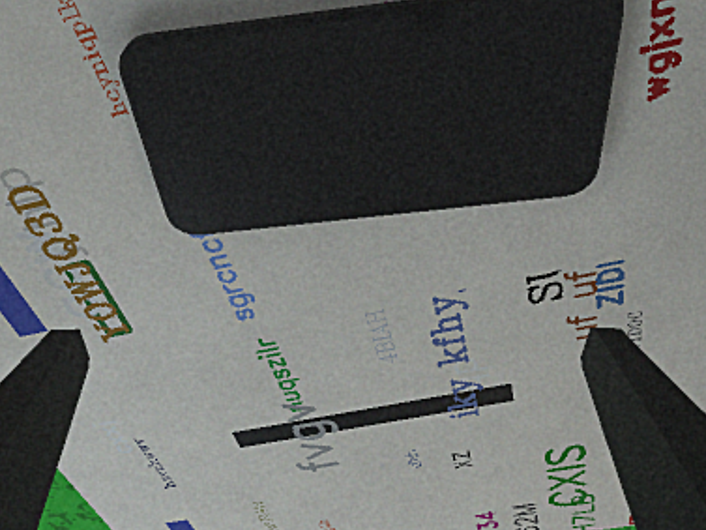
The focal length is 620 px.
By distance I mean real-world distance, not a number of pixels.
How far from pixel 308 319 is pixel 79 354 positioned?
158 mm

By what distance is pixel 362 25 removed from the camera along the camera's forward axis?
186 mm

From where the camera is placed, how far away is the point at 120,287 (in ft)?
0.84

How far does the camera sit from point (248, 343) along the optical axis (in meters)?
0.28

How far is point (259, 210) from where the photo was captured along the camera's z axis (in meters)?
0.23

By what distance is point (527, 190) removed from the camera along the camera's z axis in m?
0.23

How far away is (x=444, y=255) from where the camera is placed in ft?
0.84

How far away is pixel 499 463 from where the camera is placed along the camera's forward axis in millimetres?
348

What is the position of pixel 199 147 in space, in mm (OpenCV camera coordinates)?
(-53, -41, 209)

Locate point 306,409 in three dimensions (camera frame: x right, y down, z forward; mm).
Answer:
(-24, 72, 313)

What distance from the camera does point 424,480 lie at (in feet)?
1.17

